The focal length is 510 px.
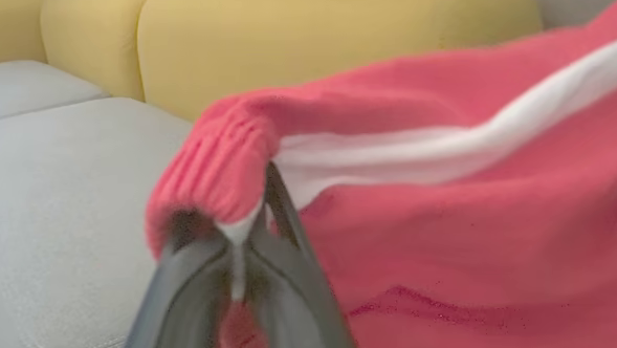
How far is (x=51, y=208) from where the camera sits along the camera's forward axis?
78.4cm

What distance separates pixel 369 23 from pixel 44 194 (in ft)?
2.009

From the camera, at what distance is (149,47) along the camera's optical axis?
4.814ft

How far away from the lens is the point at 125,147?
101.5cm

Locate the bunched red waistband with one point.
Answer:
(220, 171)

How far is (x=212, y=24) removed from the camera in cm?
117.5

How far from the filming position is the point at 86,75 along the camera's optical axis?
1.909 metres

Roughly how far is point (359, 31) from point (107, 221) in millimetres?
494

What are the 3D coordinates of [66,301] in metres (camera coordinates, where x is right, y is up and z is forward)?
(-0.289, -0.154, 0.591)

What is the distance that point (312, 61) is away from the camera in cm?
92.2

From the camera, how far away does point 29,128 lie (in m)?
1.182

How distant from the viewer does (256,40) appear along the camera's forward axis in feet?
3.429

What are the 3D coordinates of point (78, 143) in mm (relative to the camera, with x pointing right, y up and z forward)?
(-496, 65, 1049)
